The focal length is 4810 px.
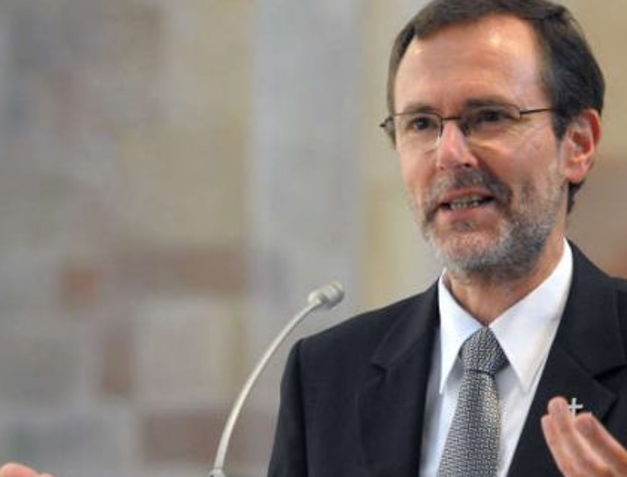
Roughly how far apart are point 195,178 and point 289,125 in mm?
461

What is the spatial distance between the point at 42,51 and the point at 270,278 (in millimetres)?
1862

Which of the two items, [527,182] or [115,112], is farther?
[115,112]

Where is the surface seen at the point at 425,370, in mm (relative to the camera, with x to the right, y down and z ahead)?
(197, 232, 8467)

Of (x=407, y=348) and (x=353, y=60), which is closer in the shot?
(x=407, y=348)

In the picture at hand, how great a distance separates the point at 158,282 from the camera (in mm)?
20825

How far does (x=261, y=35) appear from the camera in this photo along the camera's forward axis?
67.1 feet

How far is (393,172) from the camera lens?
2112cm

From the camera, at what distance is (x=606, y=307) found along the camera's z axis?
831cm

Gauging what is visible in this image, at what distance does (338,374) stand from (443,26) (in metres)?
0.74

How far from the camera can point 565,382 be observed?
805cm

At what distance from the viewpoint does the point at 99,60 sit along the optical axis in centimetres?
2118

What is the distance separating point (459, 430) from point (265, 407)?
12.0 meters

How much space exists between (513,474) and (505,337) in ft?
1.72

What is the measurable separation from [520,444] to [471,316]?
2.06 feet

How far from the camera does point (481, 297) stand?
854 centimetres

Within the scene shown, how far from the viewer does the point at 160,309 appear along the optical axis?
68.2 feet

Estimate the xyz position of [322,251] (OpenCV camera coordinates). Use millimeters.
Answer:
(38, 54, 20626)

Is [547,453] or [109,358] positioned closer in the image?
[547,453]

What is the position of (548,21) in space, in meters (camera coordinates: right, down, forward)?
(0.42, -0.38, 8.50)

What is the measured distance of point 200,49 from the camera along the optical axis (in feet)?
67.9
